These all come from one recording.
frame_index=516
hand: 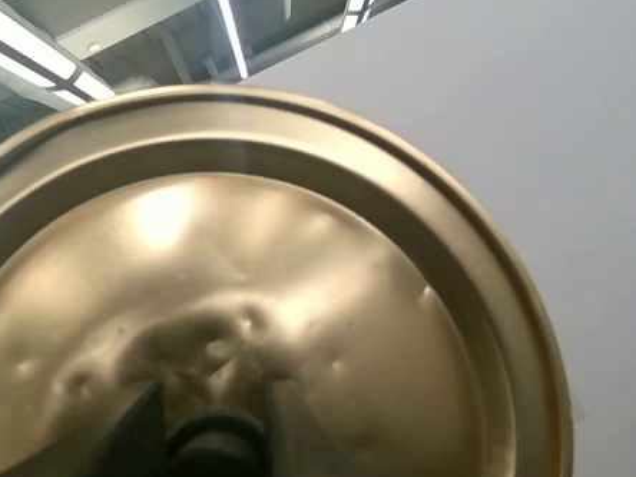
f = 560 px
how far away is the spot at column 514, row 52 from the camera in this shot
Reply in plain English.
The camera's distance to the spot at column 514, row 52 comes out to 0.51 m.
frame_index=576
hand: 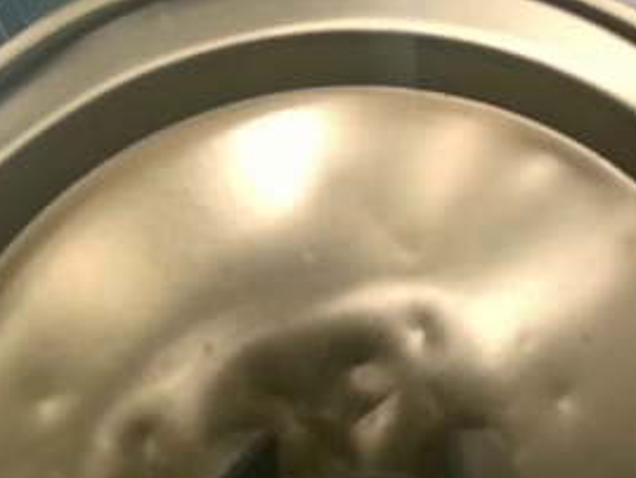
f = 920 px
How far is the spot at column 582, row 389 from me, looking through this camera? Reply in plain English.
Measured from the camera, the spot at column 582, row 389 is 0.14 m away.
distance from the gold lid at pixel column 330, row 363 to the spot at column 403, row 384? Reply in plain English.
Measured in 3D, the distance from the gold lid at pixel column 330, row 363 to the spot at column 403, row 384 is 0.01 m.
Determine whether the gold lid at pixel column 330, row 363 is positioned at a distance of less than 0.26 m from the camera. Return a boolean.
true
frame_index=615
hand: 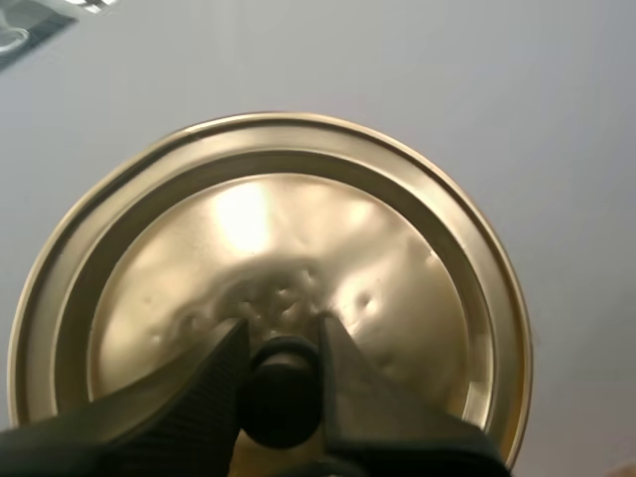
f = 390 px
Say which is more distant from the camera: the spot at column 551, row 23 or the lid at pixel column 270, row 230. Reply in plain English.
When the spot at column 551, row 23 and the lid at pixel column 270, row 230 are compared by camera distance, the farther is the spot at column 551, row 23.
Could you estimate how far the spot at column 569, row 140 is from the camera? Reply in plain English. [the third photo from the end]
The range from the camera to the spot at column 569, row 140 is 0.50 m.
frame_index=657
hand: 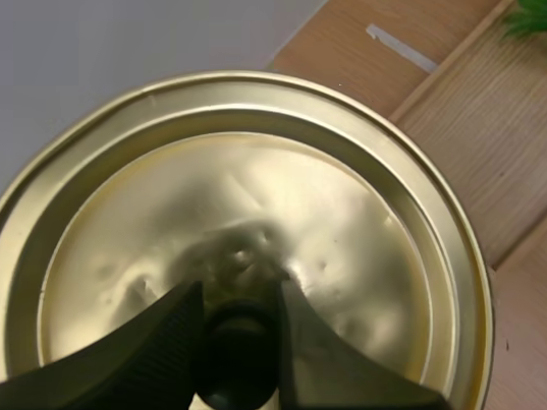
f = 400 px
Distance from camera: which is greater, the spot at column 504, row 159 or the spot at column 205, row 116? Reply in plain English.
Comparing the spot at column 504, row 159 with the spot at column 205, row 116, the object at greater depth is the spot at column 504, row 159.
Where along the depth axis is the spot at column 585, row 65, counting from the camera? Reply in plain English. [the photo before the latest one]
The z-distance from the camera to the spot at column 585, row 65 is 0.40 m.
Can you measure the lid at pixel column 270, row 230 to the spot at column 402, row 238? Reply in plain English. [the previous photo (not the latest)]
The straight-line distance between the lid at pixel column 270, row 230 and the spot at column 402, row 238 is 0.05 m.
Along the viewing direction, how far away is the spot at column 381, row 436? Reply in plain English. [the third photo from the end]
The image puts the spot at column 381, row 436 at a depth of 0.14 m.
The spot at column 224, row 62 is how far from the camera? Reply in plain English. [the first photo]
Relative to the camera, the spot at column 224, row 62 sits at a depth of 3.64 m.
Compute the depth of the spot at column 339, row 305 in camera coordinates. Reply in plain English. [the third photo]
From where the picture was taken, the spot at column 339, row 305 is about 0.14 m away.
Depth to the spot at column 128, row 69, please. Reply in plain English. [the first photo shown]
The depth of the spot at column 128, row 69 is 3.37 m.
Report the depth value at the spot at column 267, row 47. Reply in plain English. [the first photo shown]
The spot at column 267, row 47 is at a depth of 3.92 m.
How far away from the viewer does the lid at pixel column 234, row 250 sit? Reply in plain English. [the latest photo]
The camera's distance to the lid at pixel column 234, row 250 comes out to 0.15 m.
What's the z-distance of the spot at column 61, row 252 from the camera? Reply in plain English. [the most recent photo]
The spot at column 61, row 252 lies at roughly 0.15 m from the camera.
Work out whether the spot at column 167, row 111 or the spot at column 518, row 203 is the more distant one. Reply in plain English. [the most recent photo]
Between the spot at column 167, row 111 and the spot at column 518, row 203, the greater distance from the camera belongs to the spot at column 518, row 203.
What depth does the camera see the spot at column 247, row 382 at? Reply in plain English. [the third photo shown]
From the lens, the spot at column 247, row 382 is about 0.11 m away.
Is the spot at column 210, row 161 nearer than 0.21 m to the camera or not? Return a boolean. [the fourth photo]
true
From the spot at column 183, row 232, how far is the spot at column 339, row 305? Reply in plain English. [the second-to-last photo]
The straight-line distance between the spot at column 183, row 232 and the spot at column 339, row 305 is 0.06 m.
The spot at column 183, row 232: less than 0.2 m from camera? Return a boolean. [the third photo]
true
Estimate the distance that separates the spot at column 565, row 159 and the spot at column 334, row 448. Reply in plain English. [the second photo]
The spot at column 334, row 448 lies at a distance from the spot at column 565, row 159 of about 0.06 m.
